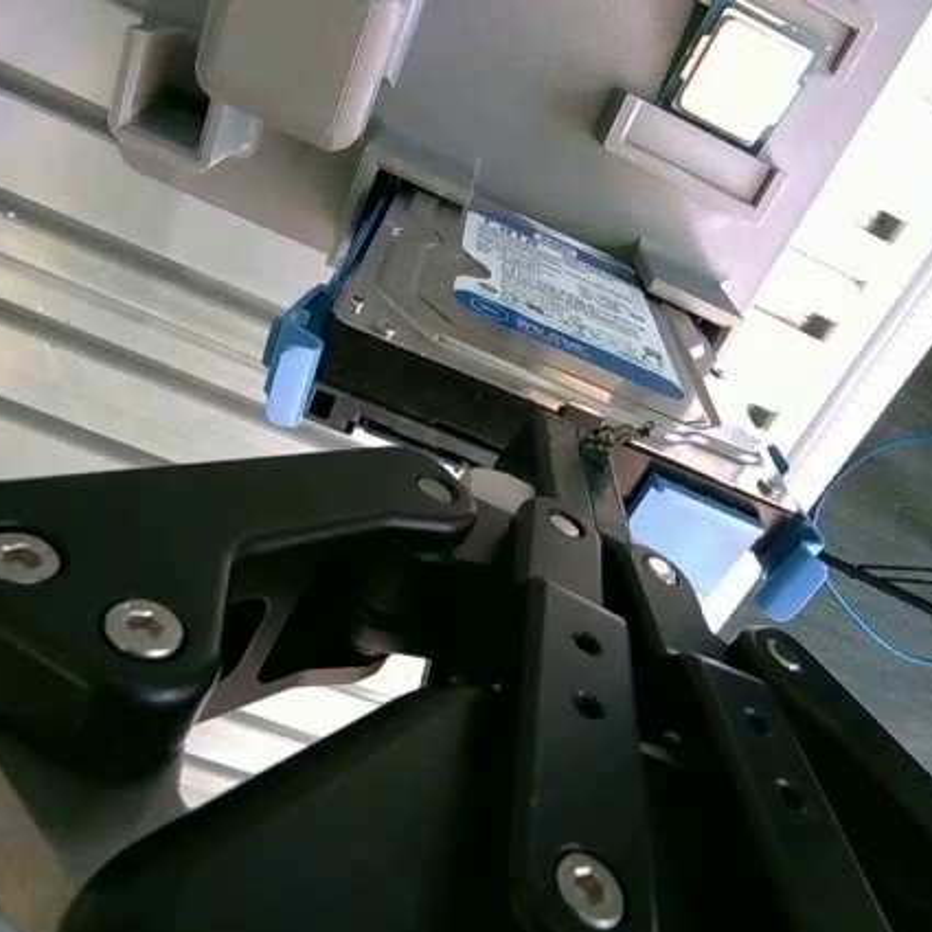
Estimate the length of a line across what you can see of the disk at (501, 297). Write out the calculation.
Real size ≈ 8.5 cm
Opposite edges: (372, 246), (696, 375)
Size in pixels = √((696 − 372)² + (375 − 246)²) = 349 px
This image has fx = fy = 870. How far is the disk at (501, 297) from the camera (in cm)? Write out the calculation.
Distance from the camera = focal length × real size / size in pixels = 870 × 8.5 / 349 = 21.2 cm
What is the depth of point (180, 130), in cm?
25.2
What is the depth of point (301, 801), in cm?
6.8
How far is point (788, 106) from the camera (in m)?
0.265
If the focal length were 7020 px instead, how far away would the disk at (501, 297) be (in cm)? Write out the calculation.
Distance from the camera = focal length × real size / size in pixels = 7020 × 8.5 / 349 = 171.0 cm
